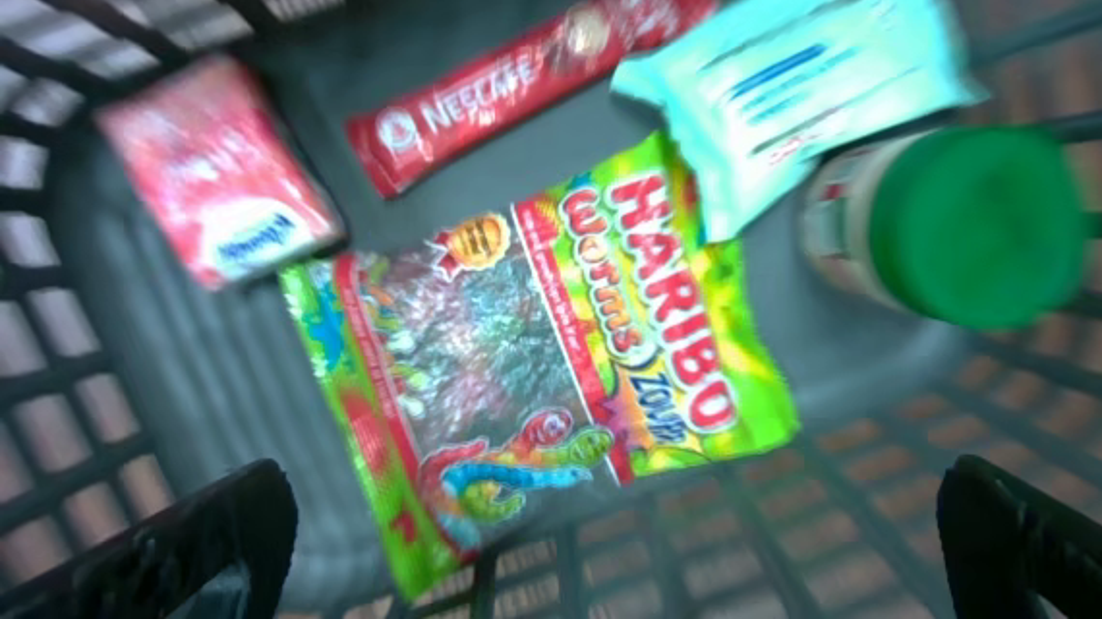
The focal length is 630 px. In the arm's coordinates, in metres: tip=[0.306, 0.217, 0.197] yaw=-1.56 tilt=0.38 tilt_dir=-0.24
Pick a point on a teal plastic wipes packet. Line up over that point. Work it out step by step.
Teal plastic wipes packet: pixel (826, 58)
Where the gripper would land: (578, 316)
Error right in the image ≈ 0.095 m
Error up in the image ≈ 0.104 m
Image right, in the arm's axes = (cos(yaw), sin(yaw)) = (cos(-1.56), sin(-1.56)) = (0.011, -1.000)
Image up, in the arm's axes = (-sin(yaw), cos(yaw)) = (1.000, 0.011)
Move = error right · image right + error up · image up = 0.095 · (0.011, -1.000) + 0.104 · (1.000, 0.011) = (0.105, -0.094) m
New position = tip + move = (0.306, 0.217) + (0.105, -0.094) = (0.411, 0.123) m
Length of the move = √(0.105² + (-0.094)²) = 0.141 m
Lined up before moving (within 0.02 m)? 0.141 ≥ 0.02, so no
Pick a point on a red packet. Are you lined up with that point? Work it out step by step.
Red packet: pixel (410, 136)
Where the gripper would land: (578, 316)
Error right in the image ≈ -0.068 m
Error up in the image ≈ 0.074 m
Image right, in the arm's axes = (cos(yaw), sin(yaw)) = (cos(-1.56), sin(-1.56)) = (0.011, -1.000)
Image up, in the arm's axes = (-sin(yaw), cos(yaw)) = (1.000, 0.011)
Move = error right · image right + error up · image up = -0.068 · (0.011, -1.000) + 0.074 · (1.000, 0.011) = (0.073, 0.069) m
New position = tip + move = (0.306, 0.217) + (0.073, 0.069) = (0.379, 0.286) m
Length of the move = √(0.073² + 0.069²) = 0.100 m
Lined up (within 0.02 m)? 0.100 ≥ 0.02, so no
